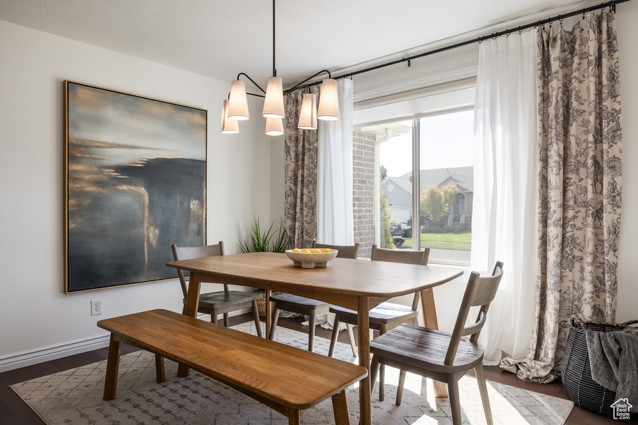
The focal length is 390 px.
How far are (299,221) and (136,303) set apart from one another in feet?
5.75

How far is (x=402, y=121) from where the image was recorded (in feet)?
12.6

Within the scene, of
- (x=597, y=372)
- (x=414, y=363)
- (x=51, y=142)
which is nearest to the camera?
(x=414, y=363)

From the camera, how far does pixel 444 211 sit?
3574 mm

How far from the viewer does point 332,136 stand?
154 inches

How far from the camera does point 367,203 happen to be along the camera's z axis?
4.16 metres

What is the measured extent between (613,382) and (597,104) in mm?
1686

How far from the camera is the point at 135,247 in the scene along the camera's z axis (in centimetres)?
351

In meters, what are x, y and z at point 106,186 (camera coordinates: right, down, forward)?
(-1.81, -0.22, 3.32)

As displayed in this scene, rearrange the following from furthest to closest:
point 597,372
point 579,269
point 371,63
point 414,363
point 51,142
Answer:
point 371,63, point 51,142, point 579,269, point 597,372, point 414,363

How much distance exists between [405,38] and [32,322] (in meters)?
3.65

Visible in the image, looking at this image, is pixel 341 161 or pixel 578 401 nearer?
pixel 578 401

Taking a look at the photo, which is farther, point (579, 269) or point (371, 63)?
point (371, 63)

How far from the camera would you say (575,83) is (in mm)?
2570

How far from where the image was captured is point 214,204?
13.7 feet

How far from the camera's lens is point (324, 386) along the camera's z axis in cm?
139

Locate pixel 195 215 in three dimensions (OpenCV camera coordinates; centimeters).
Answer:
(-125, 3, 396)

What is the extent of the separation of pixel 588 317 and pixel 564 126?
1.26m

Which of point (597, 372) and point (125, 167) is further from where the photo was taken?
point (125, 167)

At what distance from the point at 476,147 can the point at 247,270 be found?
2.01m

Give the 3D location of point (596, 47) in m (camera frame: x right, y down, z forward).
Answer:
(1.77, -1.06, 2.50)

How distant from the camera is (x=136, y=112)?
139 inches

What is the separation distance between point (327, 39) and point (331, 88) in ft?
3.87
